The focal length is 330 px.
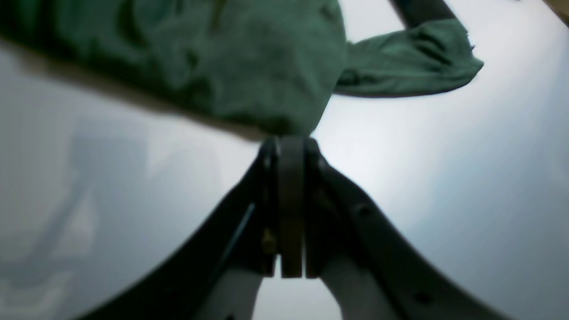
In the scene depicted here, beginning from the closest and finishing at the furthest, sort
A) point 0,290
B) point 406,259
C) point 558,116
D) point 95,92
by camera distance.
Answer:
point 406,259, point 0,290, point 95,92, point 558,116

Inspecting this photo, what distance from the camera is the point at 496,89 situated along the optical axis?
486 millimetres

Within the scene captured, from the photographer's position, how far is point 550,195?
38.9 cm

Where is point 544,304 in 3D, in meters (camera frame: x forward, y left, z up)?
(0.299, -0.254, -0.141)

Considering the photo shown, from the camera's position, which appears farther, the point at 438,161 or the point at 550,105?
the point at 550,105

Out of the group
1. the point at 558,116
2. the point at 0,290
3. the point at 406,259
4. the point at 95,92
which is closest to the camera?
the point at 406,259

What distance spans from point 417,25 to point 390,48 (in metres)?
0.103

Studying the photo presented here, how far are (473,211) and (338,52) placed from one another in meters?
0.237

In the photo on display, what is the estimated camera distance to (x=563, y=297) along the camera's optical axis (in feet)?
1.023

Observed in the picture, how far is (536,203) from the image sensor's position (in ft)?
1.225

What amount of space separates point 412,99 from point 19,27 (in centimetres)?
40.5

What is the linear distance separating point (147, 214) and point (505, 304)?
0.317 meters

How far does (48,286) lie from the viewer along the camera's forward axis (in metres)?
0.193

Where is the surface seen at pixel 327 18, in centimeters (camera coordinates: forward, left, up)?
(43.0, -5.7, 18.2)

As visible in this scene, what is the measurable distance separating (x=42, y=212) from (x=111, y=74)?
0.133 meters

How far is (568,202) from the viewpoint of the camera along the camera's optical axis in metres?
0.392

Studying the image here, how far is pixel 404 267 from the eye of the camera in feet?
0.201

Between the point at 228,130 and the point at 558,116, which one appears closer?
the point at 228,130

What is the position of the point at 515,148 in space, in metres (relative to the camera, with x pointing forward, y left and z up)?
(0.420, -0.306, 0.015)

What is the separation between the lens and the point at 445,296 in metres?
0.054

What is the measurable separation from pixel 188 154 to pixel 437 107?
320mm

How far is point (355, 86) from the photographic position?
38.5 centimetres

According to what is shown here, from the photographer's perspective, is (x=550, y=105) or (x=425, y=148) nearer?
(x=425, y=148)
